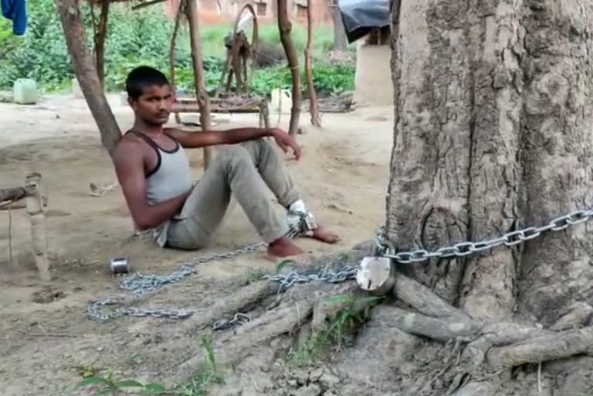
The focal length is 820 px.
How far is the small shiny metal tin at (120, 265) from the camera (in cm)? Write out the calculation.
Edge pixels: (109, 265), (129, 265)
Real size ≈ 9.6 cm
Apparent size = 129 - 109 = 20 px
Distance = focal length · real size / apparent size = 820 · 9.6 / 20 = 393.6 cm
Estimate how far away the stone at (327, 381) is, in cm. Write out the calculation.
Edge pixels: (321, 375), (337, 384)
Real size ≈ 4.7 cm
Apparent size = √((337 - 321)² + (384 - 375)²) = 18 px
Distance = focal length · real size / apparent size = 820 · 4.7 / 18 = 214.1 cm
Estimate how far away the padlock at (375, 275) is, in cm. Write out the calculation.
Edge pixels: (355, 276), (395, 276)
Real size ≈ 10.9 cm
Apparent size = 395 - 355 = 40 px
Distance = focal length · real size / apparent size = 820 · 10.9 / 40 = 223.4 cm
